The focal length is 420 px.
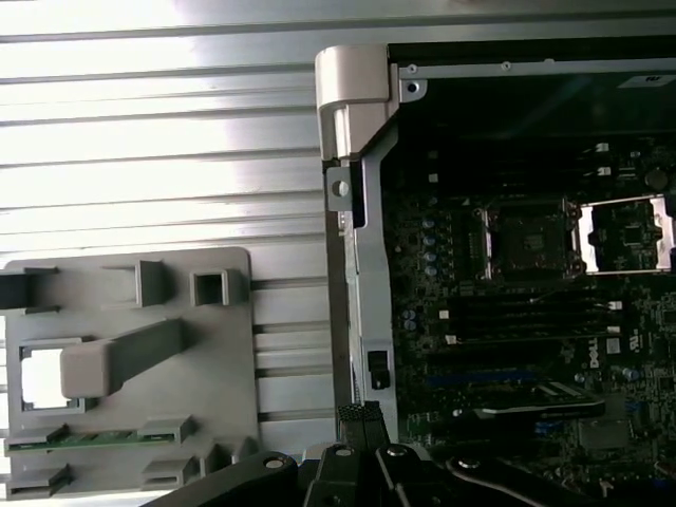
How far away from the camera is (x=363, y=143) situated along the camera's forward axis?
8.58 inches

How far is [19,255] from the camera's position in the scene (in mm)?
379

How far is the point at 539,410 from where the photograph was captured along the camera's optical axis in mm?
291

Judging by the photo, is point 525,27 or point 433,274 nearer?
point 433,274

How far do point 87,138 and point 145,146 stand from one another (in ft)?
0.178

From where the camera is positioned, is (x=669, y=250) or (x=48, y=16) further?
(x=48, y=16)

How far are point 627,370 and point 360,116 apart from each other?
33.1 centimetres

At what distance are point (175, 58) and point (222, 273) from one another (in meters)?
0.211

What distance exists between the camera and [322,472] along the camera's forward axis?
98mm

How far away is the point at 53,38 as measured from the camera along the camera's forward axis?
385 mm

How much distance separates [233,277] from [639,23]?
44.8 centimetres

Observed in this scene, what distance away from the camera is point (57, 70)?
38.4 centimetres

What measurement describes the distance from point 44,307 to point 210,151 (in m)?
0.197

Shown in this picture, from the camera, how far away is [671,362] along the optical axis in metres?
0.366

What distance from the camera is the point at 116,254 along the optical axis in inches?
14.89

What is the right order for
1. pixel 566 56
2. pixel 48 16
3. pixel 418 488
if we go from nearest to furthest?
pixel 418 488 < pixel 566 56 < pixel 48 16

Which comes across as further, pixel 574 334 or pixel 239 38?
pixel 239 38

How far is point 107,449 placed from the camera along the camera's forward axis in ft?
1.206

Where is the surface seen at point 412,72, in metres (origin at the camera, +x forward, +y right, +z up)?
(0.217, 0.040, 0.096)

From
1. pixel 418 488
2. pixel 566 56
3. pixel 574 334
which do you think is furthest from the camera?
pixel 574 334

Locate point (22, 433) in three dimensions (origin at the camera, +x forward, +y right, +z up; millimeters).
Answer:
(354, -268, -150)

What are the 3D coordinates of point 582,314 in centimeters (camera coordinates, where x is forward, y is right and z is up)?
(36.1, 21.4, -4.9)

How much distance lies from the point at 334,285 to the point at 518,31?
0.297m
